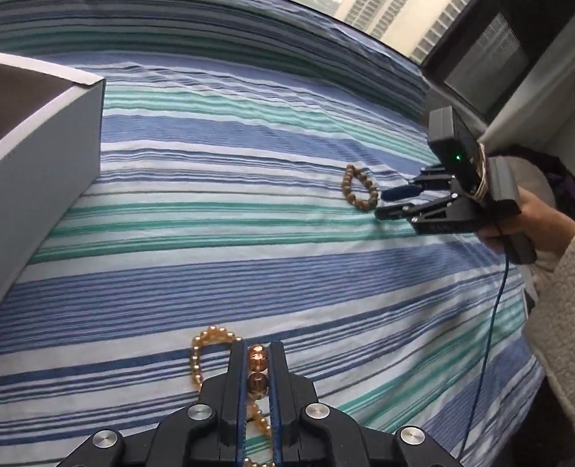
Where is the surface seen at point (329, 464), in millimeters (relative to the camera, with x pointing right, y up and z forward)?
(11, -52, 55)

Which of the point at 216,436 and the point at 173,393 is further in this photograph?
the point at 173,393

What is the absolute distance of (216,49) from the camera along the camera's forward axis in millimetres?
480

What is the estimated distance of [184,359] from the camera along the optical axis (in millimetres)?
187

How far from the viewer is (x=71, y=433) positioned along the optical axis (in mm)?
121

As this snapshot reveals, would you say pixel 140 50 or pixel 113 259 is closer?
pixel 113 259

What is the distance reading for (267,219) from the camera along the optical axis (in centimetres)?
29.8

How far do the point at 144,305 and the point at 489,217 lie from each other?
323 millimetres

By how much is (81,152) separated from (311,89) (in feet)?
1.572

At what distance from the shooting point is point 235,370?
0.093 metres

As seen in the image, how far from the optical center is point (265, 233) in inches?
11.27

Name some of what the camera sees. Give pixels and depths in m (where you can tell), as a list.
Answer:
- amber bead necklace (210, 347)
- grey box (8, 202): 0.123 m
- striped bedsheet (257, 182): 0.324 m

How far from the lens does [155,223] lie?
238 mm

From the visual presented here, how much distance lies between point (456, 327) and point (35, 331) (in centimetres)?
44.5

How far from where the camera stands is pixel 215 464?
5.7 cm

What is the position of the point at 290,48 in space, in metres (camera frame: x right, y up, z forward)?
(0.017, 0.375, 0.540)

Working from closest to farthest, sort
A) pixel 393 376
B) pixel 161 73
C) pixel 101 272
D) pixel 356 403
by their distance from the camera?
pixel 101 272 → pixel 356 403 → pixel 393 376 → pixel 161 73

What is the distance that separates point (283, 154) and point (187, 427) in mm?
348
